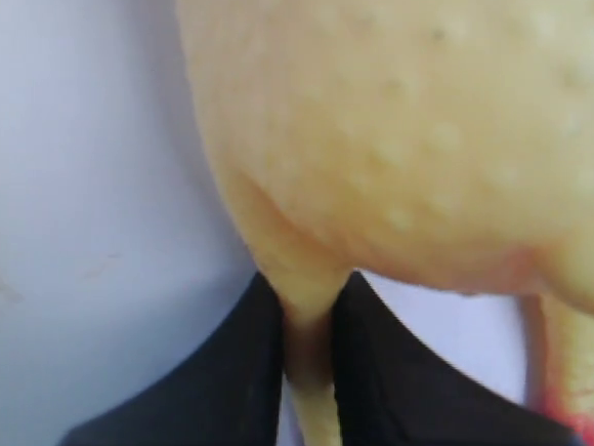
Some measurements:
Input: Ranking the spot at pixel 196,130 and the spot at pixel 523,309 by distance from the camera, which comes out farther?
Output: The spot at pixel 523,309
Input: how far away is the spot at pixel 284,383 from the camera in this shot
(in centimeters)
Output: 12.1 cm
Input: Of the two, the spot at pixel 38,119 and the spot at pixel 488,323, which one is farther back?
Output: The spot at pixel 488,323
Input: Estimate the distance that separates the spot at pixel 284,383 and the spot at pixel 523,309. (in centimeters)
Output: 6.4 cm
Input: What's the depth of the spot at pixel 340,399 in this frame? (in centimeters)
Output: 10.7 cm
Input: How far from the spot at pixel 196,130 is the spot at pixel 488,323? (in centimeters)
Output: 8.7 cm
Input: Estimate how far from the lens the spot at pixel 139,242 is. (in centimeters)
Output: 11.9 cm
